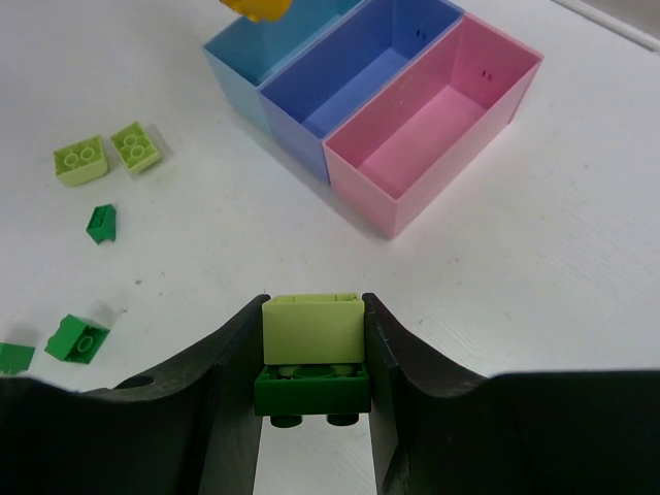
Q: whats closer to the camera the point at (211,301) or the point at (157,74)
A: The point at (211,301)
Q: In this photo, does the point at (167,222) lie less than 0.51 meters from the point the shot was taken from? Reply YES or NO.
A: YES
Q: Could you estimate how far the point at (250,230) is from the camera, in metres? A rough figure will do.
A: About 0.36 meters
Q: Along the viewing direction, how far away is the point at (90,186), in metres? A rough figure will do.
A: About 0.39 meters
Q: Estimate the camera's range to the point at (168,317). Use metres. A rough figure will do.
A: About 0.34 meters
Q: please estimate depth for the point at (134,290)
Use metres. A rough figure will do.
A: About 0.35 meters
